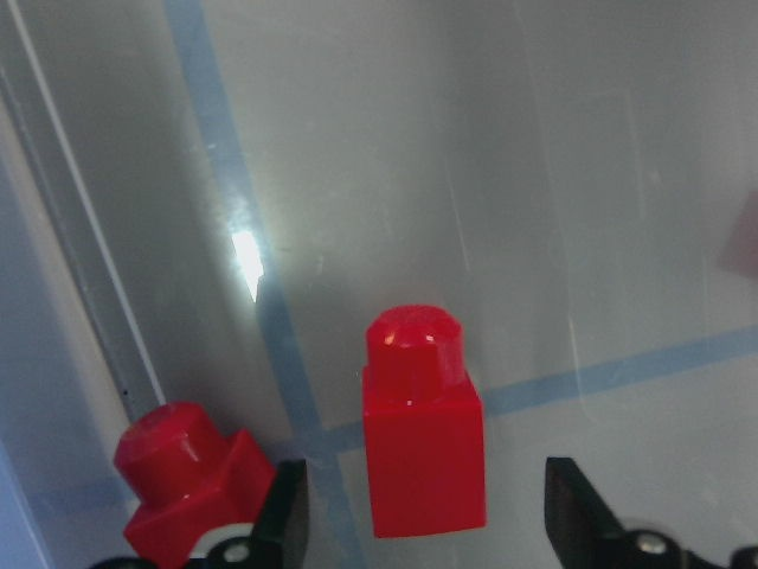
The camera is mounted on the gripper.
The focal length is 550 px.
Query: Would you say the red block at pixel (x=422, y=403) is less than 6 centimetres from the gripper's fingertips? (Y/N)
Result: Y
